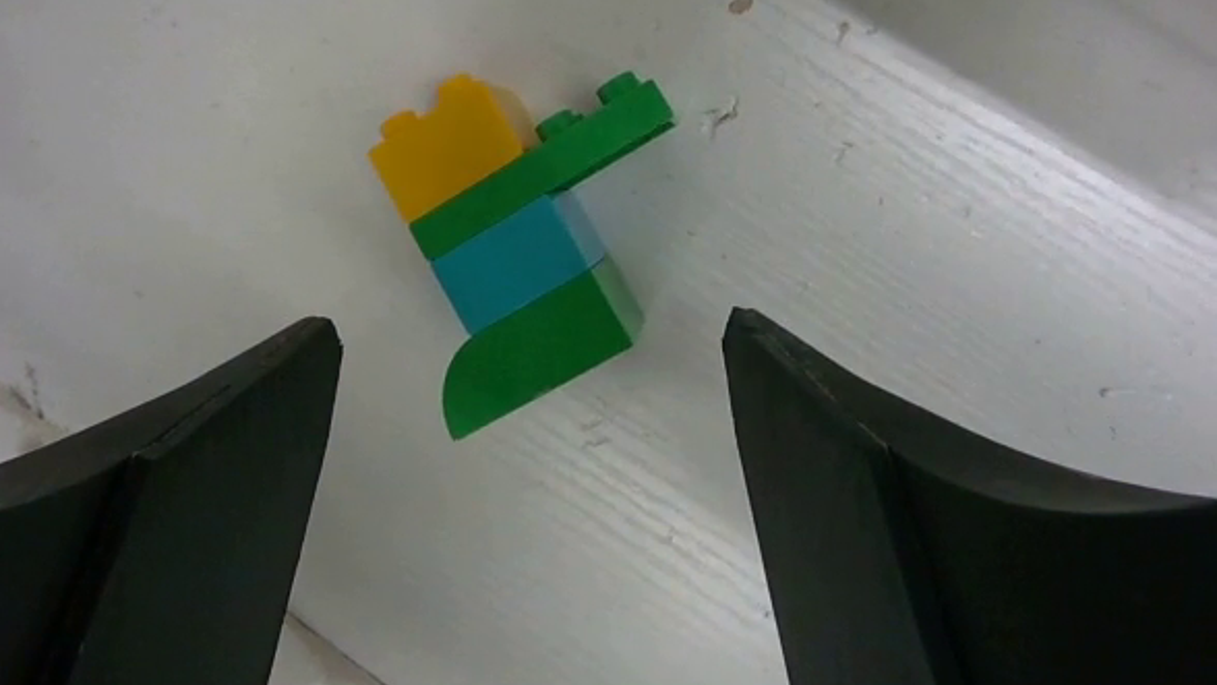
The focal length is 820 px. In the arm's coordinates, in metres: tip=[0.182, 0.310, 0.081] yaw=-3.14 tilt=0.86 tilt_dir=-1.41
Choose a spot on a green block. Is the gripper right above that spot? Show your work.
Green block: at (634, 114)
Where the gripper would land: (560, 310)
Gap right in the picture ≈ 0.017 m
Gap up in the picture ≈ 0.042 m
Picture right, in the arm's axes = (cos(yaw), sin(yaw)) = (cos(-3.14), sin(-3.14)) = (-1.000, -0.002)
Picture up, in the arm's axes = (-sin(yaw), cos(yaw)) = (0.002, -1.000)
Move = gap right × picture right + gap up × picture up = 0.017 × (-1.000, -0.002) + 0.042 × (0.002, -1.000) = (-0.017, -0.042) m
Target = tip + move = (0.182, 0.310) + (-0.017, -0.042) = (0.165, 0.268) m
Distance to move = √((-0.017)² + (-0.042)²) = 0.045 m
Lined up (within 0.02 m)? 0.045 ≥ 0.02, so no
